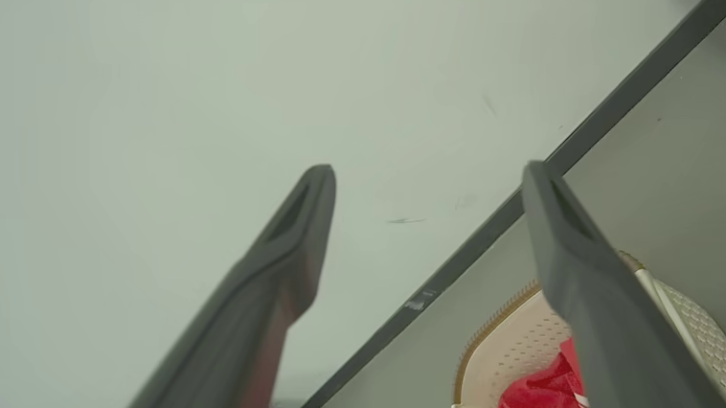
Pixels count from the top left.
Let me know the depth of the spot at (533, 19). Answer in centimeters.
53.2 cm.

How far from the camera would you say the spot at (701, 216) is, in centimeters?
50.2 cm.

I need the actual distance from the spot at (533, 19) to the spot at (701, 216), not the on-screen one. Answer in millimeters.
296 mm.

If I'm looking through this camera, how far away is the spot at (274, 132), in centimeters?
65.1 cm.

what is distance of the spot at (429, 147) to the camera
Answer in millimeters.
676 mm.

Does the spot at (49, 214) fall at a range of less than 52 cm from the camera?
No.

